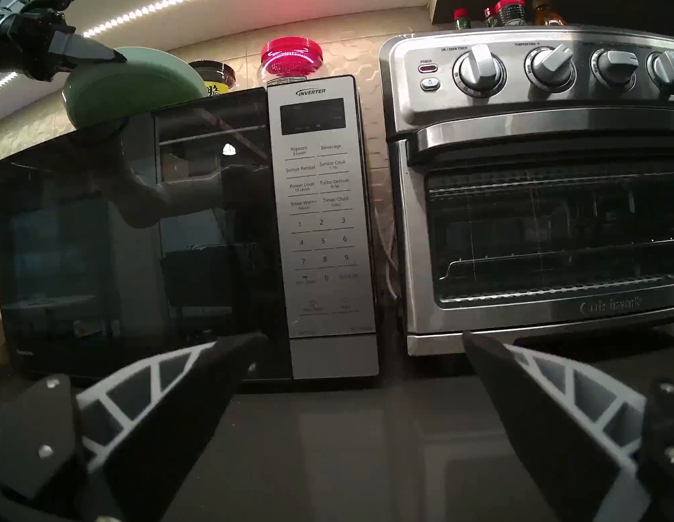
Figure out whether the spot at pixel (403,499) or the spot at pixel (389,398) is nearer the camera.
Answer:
The spot at pixel (403,499).
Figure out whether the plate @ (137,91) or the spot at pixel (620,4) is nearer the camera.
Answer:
The plate @ (137,91).
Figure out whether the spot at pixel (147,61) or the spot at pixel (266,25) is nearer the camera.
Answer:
The spot at pixel (147,61).
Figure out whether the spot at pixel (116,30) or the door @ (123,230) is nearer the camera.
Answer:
The door @ (123,230).
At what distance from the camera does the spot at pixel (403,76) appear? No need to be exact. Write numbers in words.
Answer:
Twenty-nine centimetres.
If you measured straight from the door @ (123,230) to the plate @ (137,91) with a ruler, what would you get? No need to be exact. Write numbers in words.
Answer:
Fifteen centimetres.
